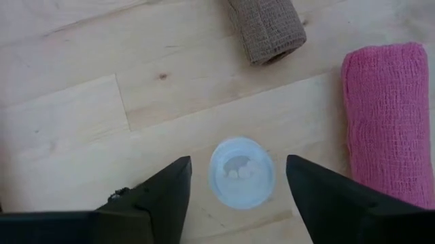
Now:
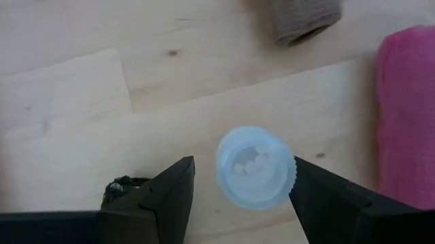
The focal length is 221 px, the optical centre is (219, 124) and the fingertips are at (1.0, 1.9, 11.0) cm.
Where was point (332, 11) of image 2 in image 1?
[295, 38]
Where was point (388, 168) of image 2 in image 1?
[356, 169]
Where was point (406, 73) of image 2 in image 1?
[363, 86]
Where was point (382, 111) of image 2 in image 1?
[348, 119]
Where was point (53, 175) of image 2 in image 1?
[59, 189]
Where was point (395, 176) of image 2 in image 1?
[362, 176]
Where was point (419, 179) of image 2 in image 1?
[381, 178]
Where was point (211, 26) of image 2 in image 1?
[195, 51]
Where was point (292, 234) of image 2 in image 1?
[280, 233]
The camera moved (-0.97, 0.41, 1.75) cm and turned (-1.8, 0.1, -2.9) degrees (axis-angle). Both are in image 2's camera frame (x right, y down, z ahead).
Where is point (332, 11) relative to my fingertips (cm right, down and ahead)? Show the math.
Same point in image 1: (295, 38)
Lens distortion: small
With the camera's turn undone = (295, 38) rotated by (1.8, -0.1, 2.9) degrees = (300, 34)
Shift in x = 300 − 332 = -32 px
Pixels from centre = 300 − 219 = 81 px
Depth = (focal length × move right − pixels from centre × move ahead) ÷ shift = (221 × (-0.97) − 81 × 1.75) ÷ (-32) = (-214.37 − 141.75) ÷ (-32) = -356.12 ÷ (-32) = 11.1 cm
Right of the camera = (x − centre x) × depth ÷ focal length = (332 − 219) × 11.1 ÷ 221 = 5.7 cm
Down from the camera = (y − centre y) × depth ÷ focal length = (11 − 124) × 11.1 ÷ 221 = -5.7 cm
Offset = (right, down, depth) − fingertips = (5.7, -5.7, 11.1) − (1.0, 1.9, 11.0) = (4.7, -7.6, 0.1) cm
If I closed now, would that point be between the fingertips? no
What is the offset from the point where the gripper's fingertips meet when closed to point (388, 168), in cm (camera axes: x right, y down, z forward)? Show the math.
Same point in image 1: (356, 169)
Lens distortion: small
With the camera's turn undone = (356, 169) rotated by (1.8, -0.1, 2.9) degrees = (352, 169)
Shift in x = 352 − 388 = -36 px
Pixels from centre = 352 − 219 = 133 px
Depth = (focal length × move right − pixels from centre × move ahead) ÷ shift = (221 × (-0.97) − 133 × 1.75) ÷ (-36) = (-214.37 − 232.75) ÷ (-36) = -447.12 ÷ (-36) = 12.4 cm
Right of the camera = (x − centre x) × depth ÷ focal length = (388 − 219) × 12.4 ÷ 221 = 9.5 cm
Down from the camera = (y − centre y) × depth ÷ focal length = (168 − 124) × 12.4 ÷ 221 = 2.5 cm
Offset = (right, down, depth) − fingertips = (9.5, 2.5, 12.4) − (1.0, 1.9, 11.0) = (8.5, 0.6, 1.4) cm
If I closed now, would that point be between the fingertips? no
